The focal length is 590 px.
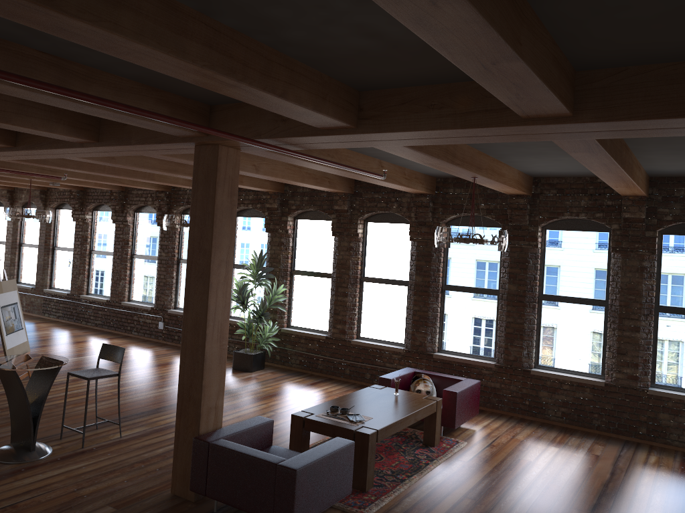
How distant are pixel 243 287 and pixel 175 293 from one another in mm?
2949

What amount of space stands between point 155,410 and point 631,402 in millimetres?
6105

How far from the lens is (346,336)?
9.99m

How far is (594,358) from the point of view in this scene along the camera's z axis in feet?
26.6

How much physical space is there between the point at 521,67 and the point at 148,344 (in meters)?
10.9

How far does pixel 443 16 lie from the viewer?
2061mm

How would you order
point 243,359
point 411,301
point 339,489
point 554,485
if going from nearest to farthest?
point 339,489 → point 554,485 → point 411,301 → point 243,359

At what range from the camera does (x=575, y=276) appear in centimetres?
826

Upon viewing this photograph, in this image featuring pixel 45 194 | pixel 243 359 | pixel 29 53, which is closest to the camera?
pixel 29 53

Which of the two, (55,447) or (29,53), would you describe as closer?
(29,53)

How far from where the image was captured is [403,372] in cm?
807

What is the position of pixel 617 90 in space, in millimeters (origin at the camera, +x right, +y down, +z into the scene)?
(1555, -938, 3312)

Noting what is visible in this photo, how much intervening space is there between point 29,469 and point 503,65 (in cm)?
552

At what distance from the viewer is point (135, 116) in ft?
14.2

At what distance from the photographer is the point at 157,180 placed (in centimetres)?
1006

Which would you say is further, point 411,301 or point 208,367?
point 411,301

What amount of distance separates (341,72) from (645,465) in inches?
228

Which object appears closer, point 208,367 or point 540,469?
point 208,367

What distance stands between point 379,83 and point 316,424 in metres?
3.42

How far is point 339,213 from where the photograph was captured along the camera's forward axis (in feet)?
32.4

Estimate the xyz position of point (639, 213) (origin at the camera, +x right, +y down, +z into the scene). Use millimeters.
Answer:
(3750, -551, 7468)

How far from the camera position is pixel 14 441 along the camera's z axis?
6025 mm

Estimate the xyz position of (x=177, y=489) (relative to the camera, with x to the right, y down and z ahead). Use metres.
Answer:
(-1.44, 2.03, 5.27)
